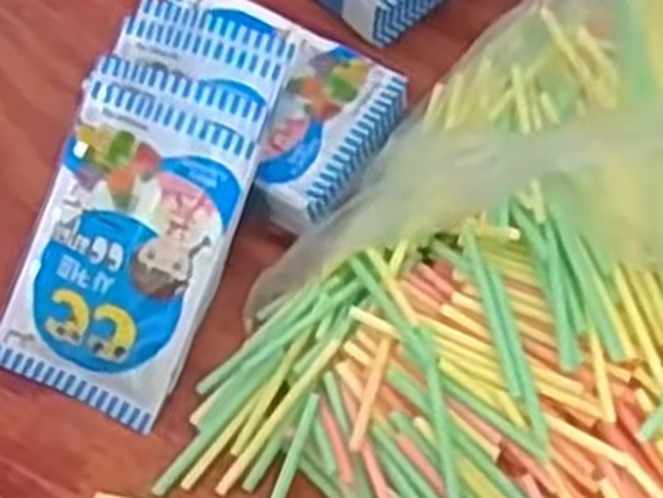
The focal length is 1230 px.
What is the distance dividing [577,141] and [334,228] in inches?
4.02

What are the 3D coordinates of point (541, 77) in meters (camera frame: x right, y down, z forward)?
(0.074, -0.061, 0.431)

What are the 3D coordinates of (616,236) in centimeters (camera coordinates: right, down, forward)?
(9.2, -0.4, 39.5)

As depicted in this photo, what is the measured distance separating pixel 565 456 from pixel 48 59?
0.27m

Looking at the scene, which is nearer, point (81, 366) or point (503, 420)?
point (503, 420)

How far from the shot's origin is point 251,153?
0.42m

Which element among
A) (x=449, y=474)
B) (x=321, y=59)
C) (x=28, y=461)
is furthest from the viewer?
(x=321, y=59)

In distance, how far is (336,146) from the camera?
449 mm

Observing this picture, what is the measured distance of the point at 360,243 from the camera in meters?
0.42

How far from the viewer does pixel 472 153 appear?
1.368 ft

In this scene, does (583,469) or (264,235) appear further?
(264,235)

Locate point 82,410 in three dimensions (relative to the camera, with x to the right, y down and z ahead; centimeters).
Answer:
(-8.4, 5.4, 42.5)

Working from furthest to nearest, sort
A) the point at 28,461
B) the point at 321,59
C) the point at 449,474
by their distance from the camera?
1. the point at 321,59
2. the point at 28,461
3. the point at 449,474

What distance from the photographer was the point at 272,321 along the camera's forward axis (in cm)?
42.4

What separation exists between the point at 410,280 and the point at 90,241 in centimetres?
10.9

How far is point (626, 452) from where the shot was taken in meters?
0.38

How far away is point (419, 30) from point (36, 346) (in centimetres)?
20.3

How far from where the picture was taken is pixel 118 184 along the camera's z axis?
1.367 feet

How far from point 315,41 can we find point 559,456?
18.8 cm

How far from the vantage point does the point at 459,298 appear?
1.318 feet

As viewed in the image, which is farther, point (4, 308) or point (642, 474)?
point (4, 308)

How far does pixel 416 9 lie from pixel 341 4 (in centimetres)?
3.2

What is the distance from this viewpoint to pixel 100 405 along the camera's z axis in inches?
16.57
